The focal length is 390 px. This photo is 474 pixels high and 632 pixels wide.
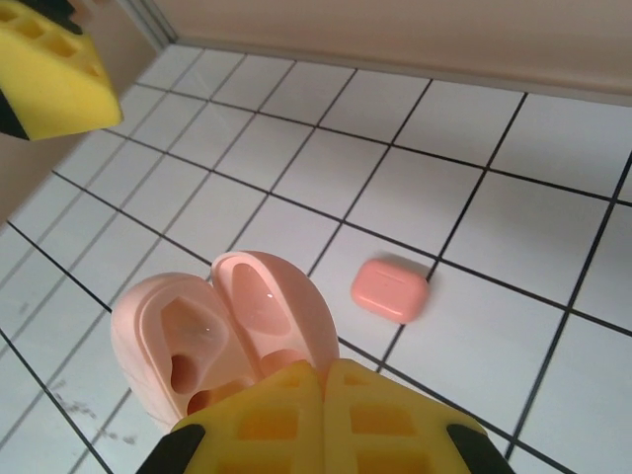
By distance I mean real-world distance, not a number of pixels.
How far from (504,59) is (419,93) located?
91 mm

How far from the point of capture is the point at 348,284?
34.8 cm

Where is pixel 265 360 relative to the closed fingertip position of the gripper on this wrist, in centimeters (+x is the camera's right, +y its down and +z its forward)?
(-1.4, -0.6, 0.1)

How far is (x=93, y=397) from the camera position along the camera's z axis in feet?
1.258

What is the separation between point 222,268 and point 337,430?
0.043 metres

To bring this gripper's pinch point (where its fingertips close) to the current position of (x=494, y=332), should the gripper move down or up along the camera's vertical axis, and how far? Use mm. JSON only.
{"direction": "down", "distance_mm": 34}

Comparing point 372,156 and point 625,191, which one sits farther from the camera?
point 372,156

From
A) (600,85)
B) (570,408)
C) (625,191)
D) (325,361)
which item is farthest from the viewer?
(600,85)

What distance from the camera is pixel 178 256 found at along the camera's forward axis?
0.436m

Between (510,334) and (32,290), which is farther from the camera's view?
(32,290)

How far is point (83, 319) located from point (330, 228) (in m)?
0.301

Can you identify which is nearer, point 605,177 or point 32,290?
point 605,177

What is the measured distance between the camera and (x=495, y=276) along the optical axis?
308 millimetres

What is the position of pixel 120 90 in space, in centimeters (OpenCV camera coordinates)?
(-33.9, -26.3, 67.4)

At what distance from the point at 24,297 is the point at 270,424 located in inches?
21.96

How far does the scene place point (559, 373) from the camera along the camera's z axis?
26.2cm

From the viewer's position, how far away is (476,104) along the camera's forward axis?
0.395 m

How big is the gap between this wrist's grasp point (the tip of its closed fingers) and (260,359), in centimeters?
1.7

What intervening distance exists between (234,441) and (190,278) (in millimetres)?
37

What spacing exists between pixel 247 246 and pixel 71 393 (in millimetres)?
233

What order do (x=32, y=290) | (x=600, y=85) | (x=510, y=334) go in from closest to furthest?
(x=510, y=334), (x=600, y=85), (x=32, y=290)

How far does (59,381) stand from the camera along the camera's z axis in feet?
1.336

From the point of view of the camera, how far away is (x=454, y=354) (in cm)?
29.1

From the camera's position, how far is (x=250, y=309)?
9.1 cm

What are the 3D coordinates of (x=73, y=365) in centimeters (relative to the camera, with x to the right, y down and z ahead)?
(-25.8, 13.3, 41.1)

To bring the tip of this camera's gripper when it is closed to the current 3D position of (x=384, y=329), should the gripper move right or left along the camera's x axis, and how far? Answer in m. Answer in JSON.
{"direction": "right", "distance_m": 0.054}

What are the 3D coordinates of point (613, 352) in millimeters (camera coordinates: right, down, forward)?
(199, 74, 258)
